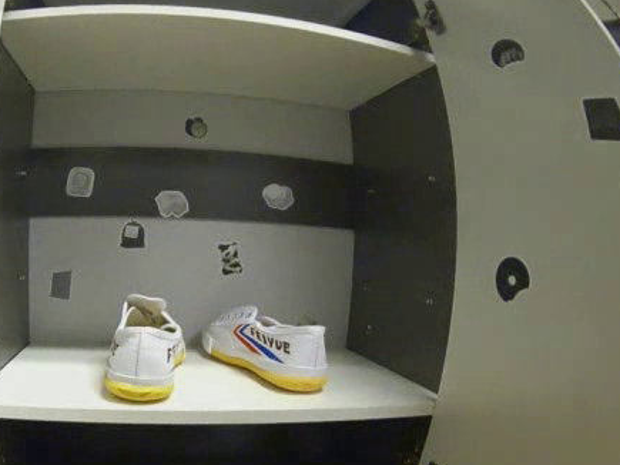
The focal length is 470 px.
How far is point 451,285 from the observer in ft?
1.60

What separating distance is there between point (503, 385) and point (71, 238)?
577 mm

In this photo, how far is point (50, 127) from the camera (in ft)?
1.93

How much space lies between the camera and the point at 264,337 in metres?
0.48

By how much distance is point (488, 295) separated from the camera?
0.42 m

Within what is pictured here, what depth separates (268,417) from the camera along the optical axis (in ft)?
1.26

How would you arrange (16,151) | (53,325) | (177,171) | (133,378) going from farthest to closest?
(177,171) → (53,325) → (16,151) → (133,378)

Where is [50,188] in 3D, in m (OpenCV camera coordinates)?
(-0.360, -0.086, 0.578)

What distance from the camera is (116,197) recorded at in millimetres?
613

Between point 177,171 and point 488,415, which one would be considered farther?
point 177,171

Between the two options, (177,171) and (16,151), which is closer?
(16,151)

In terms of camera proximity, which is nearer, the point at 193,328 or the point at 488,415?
the point at 488,415

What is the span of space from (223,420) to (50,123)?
21.15 inches

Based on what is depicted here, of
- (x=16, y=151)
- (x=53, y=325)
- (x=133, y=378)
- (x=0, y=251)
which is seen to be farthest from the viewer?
(x=53, y=325)

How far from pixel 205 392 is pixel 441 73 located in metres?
0.48

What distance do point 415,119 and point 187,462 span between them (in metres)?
0.62

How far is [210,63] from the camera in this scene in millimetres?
570

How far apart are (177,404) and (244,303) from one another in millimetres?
305

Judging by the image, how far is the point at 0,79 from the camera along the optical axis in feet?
1.31

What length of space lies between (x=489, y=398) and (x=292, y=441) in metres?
0.39

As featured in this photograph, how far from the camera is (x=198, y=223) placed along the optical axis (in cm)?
65.5

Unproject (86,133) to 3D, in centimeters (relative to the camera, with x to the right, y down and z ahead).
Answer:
(-31.1, -18.2, 60.9)

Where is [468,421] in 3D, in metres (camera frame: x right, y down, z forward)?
(0.173, 0.188, 0.401)
